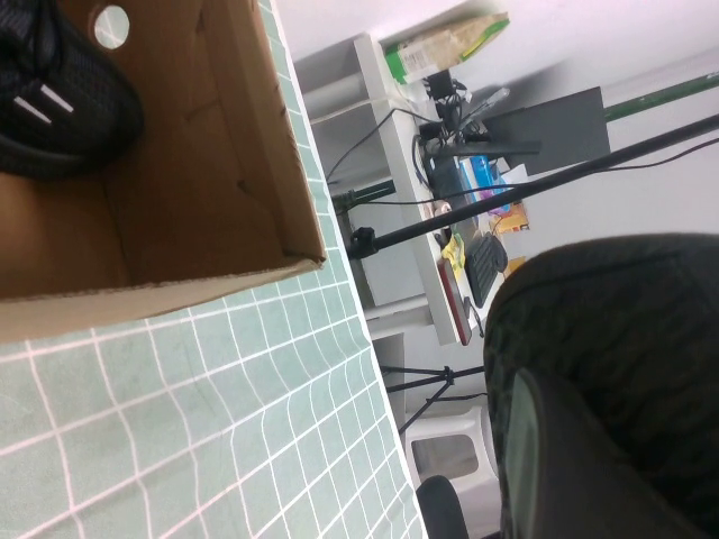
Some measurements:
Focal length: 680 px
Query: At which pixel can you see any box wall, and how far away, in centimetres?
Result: column 202, row 168, 36 cm
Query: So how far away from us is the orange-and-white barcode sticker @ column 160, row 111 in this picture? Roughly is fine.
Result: I can't answer that: there isn't an orange-and-white barcode sticker in the photo.
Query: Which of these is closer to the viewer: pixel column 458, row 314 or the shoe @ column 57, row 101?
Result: The shoe @ column 57, row 101.
